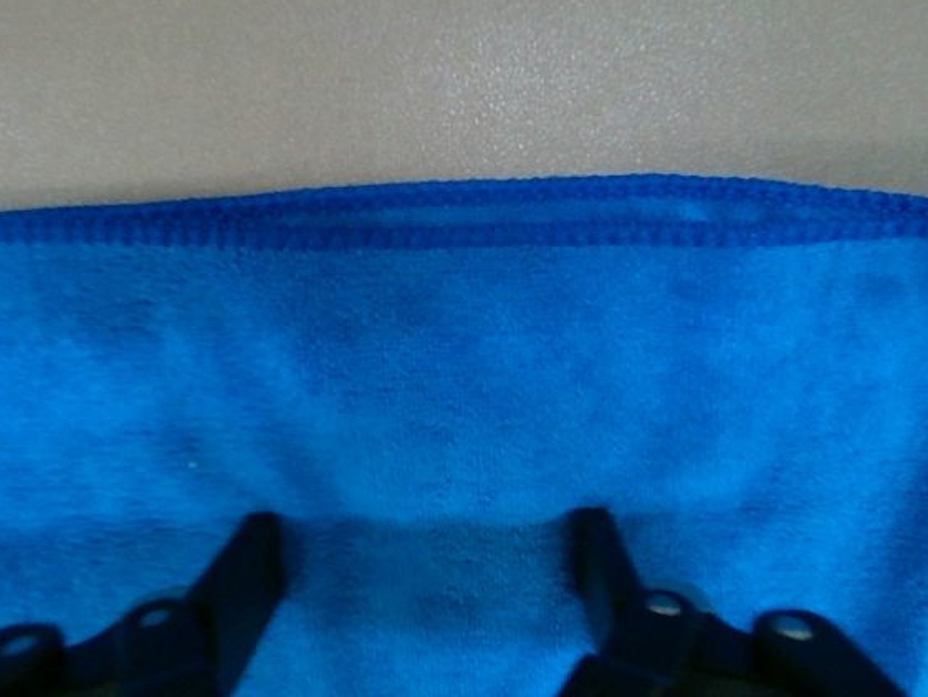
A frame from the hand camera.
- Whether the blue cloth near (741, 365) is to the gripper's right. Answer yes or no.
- Yes
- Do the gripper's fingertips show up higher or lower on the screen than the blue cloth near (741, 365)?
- Lower
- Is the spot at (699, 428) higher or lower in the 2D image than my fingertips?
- Higher
